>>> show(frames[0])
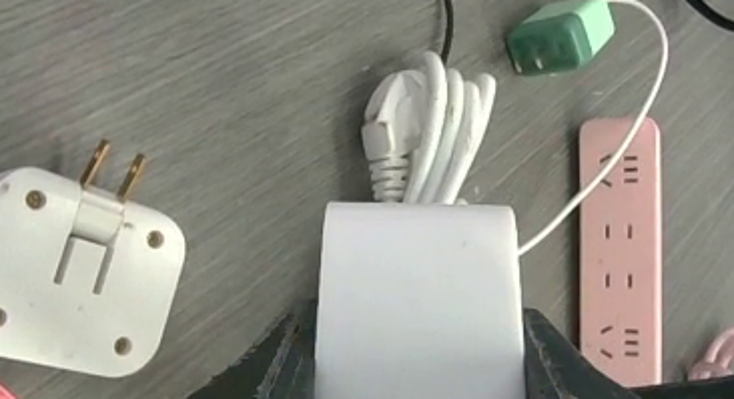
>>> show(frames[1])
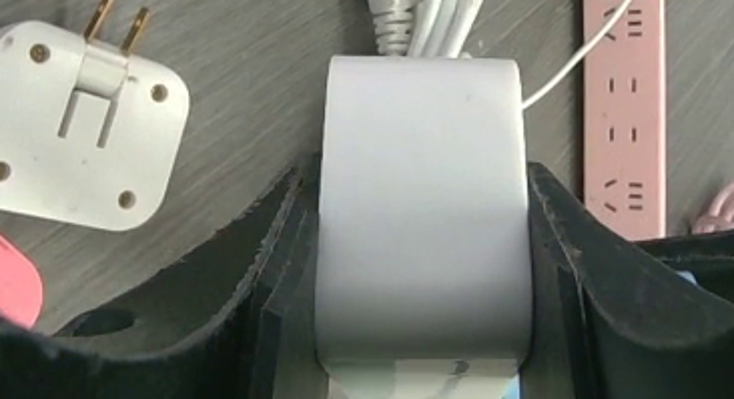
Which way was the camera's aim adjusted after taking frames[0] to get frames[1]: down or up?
Down.
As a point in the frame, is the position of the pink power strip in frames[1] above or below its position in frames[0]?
Above.
